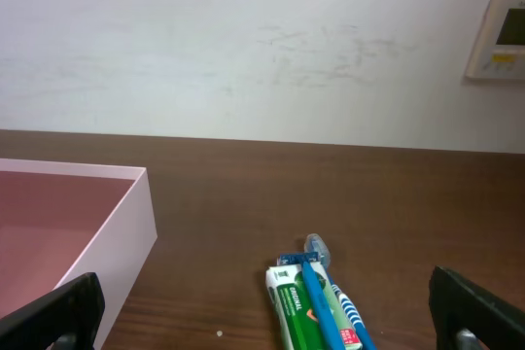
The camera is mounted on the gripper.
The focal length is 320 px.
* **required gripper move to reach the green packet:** 4 centimetres right / 14 centimetres down / 10 centimetres forward
